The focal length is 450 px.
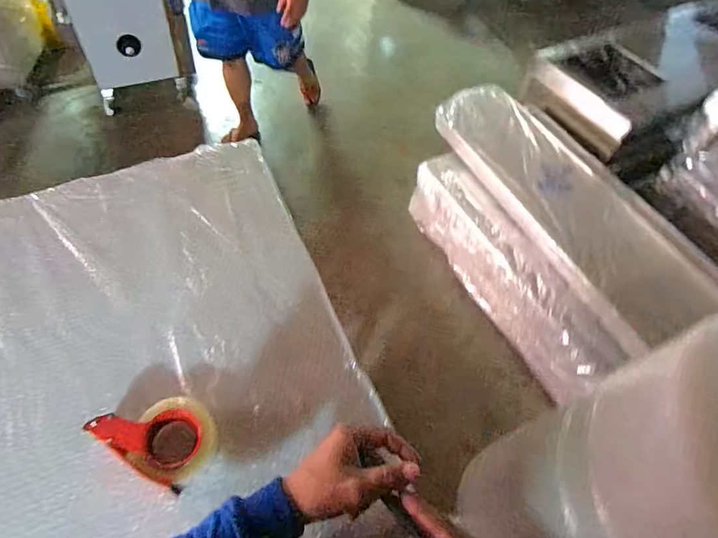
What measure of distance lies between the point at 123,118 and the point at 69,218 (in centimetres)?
160.7

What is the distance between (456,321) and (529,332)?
0.894 ft

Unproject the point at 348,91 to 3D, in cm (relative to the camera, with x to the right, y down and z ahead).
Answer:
(-7.6, -111.2, 277.7)

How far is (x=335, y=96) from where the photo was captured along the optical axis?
2.73 metres

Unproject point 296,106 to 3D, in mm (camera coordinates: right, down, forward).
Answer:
(-335, -855, 2312)

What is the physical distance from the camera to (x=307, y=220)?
76.02 inches

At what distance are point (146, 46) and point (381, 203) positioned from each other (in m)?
1.35

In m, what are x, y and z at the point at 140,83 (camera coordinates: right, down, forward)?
(-1.093, -0.924, 2.111)

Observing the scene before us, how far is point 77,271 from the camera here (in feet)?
2.60

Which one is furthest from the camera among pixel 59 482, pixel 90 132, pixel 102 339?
pixel 90 132

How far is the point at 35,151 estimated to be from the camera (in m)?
2.09

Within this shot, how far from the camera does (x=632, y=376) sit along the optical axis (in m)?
0.77

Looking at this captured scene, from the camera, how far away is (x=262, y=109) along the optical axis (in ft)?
7.55

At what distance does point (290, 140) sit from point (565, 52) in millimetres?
1243

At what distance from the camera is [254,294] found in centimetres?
81.3

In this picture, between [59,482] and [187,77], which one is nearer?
[59,482]

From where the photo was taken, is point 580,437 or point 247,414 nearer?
point 247,414

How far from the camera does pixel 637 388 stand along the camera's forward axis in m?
0.74

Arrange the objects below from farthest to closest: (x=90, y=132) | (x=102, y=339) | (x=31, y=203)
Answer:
(x=90, y=132)
(x=31, y=203)
(x=102, y=339)

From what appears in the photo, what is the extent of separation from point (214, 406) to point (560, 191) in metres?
1.35

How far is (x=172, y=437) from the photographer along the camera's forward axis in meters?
0.66

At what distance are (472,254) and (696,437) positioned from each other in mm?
1073
